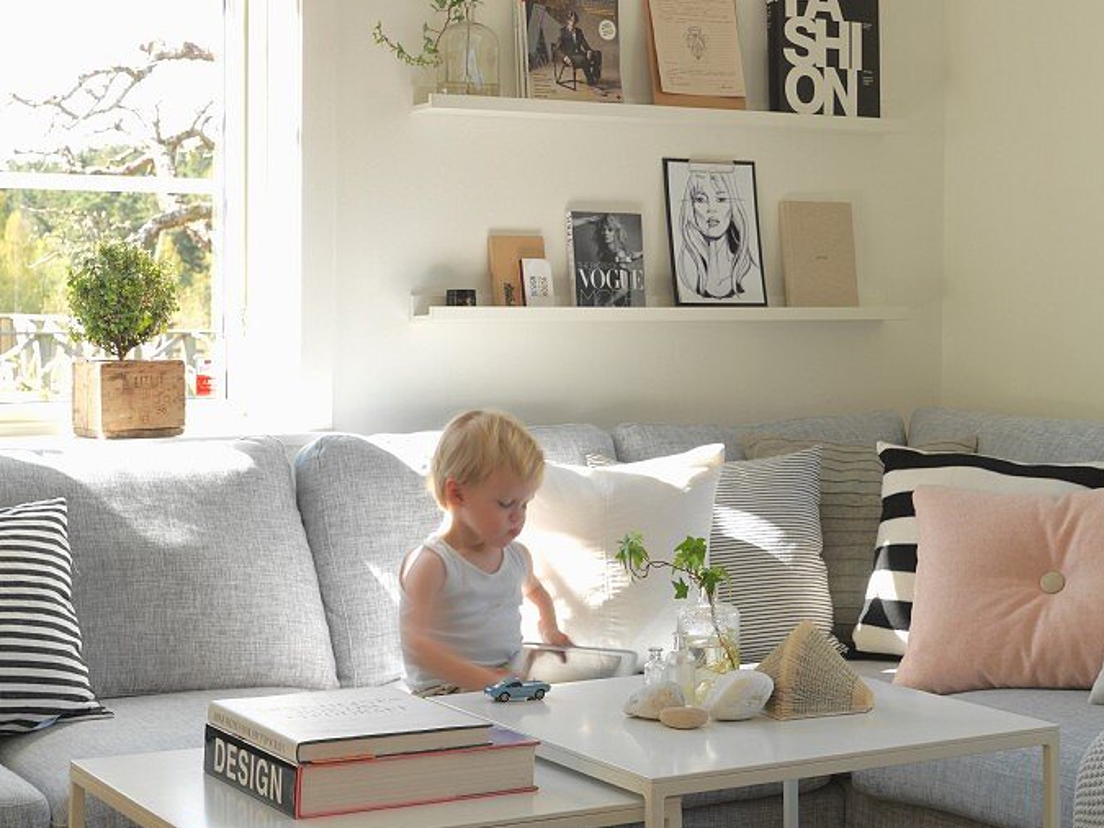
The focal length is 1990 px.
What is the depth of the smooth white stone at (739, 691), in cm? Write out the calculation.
Endpoints: (706, 694), (772, 694)
Physical span ≈ 8.4 cm
Apparent span = 772 − 706 = 66 px
Distance = focal length × physical span ÷ apparent span = 1990 × 8.4 ÷ 66 = 253.3 cm
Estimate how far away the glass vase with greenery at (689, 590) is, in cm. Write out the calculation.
Endpoints: (636, 534), (731, 669)
Physical span ≈ 21.4 cm
Apparent span = √((731 − 636)² + (669 − 534)²) = 165 px
Distance = focal length × physical span ÷ apparent span = 1990 × 21.4 ÷ 165 = 258.1 cm
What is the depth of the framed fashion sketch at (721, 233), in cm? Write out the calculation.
Endpoints: (708, 162), (721, 307)
Physical span ≈ 30.9 cm
Apparent span = √((721 − 708)² + (307 − 162)²) = 146 px
Distance = focal length × physical span ÷ apparent span = 1990 × 30.9 ÷ 146 = 421.2 cm
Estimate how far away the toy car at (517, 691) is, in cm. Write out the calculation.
Endpoints: (484, 690), (550, 687)
Physical span ≈ 8.6 cm
Apparent span = √((550 − 484)² + (690 − 687)²) = 66 px
Distance = focal length × physical span ÷ apparent span = 1990 × 8.6 ÷ 66 = 259.3 cm
